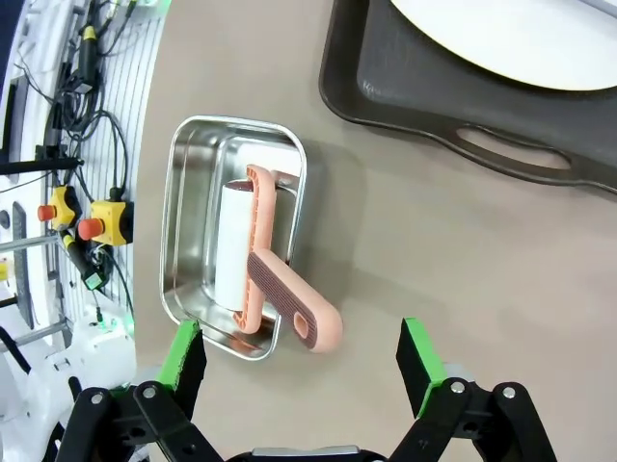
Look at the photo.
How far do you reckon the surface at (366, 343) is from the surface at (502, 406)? roughly 21.0 centimeters
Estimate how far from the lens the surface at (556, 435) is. roughly 21.8 centimeters
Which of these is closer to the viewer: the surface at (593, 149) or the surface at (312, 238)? the surface at (593, 149)
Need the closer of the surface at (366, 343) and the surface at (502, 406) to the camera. the surface at (502, 406)
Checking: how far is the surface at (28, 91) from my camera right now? roughly 74.0 centimeters
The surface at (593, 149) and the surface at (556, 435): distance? roughly 24.3 centimeters
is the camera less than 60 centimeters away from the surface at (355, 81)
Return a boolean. true
